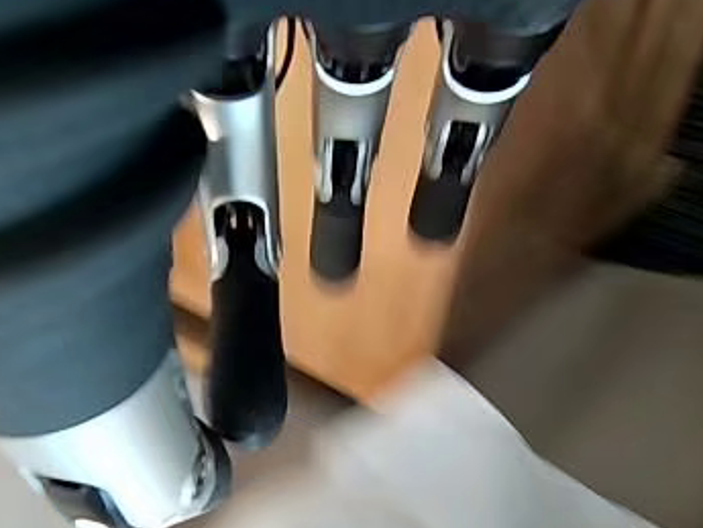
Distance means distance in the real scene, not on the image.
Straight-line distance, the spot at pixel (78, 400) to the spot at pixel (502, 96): 4.1 inches.
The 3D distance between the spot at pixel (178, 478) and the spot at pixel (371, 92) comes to 3.7 inches.
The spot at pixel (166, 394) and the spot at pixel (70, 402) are 0.6 inches apart.
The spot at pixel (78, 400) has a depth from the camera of 2.3 inches.
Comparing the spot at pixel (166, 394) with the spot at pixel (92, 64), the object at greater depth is the spot at pixel (166, 394).
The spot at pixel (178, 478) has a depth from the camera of 3.1 inches.
